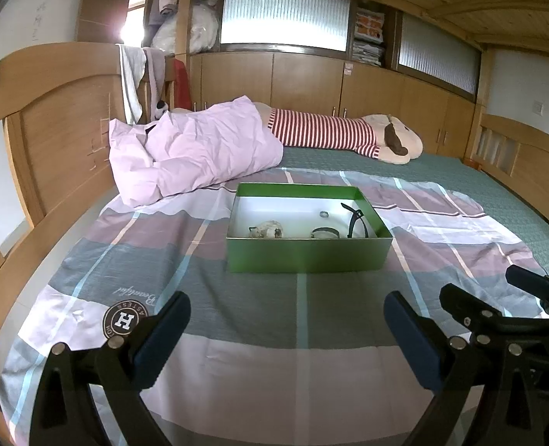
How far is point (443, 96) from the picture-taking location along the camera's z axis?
107.8 cm

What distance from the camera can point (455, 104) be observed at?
3.592 ft

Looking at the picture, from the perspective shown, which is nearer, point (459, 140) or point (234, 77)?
point (234, 77)

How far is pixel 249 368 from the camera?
0.248 metres

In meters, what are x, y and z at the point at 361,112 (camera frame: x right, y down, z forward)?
(0.489, -0.630, 1.182)

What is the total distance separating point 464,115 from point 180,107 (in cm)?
179.6

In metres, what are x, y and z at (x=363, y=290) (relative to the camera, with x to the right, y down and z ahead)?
(0.145, 0.110, 0.360)

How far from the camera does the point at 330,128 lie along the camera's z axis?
1.015 metres

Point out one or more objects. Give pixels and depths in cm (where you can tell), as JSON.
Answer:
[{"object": "ring", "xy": [325, 213]}, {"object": "bangle", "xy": [325, 233]}, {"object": "green box", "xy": [308, 255], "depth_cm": 36.9}, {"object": "pale trinket", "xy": [267, 229], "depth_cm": 48.2}, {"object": "checked bedsheet", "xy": [298, 351], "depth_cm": 27.2}]

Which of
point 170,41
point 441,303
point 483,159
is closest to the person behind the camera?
point 441,303

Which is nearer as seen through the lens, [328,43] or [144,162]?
[144,162]

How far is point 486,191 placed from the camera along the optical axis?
82.1 centimetres

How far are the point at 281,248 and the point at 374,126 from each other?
960mm

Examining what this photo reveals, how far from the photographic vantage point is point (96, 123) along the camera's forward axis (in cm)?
46.4

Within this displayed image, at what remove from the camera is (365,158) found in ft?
3.248

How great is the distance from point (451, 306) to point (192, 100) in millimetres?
1364

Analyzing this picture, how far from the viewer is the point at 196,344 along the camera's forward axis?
0.879ft

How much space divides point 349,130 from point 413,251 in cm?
76.4
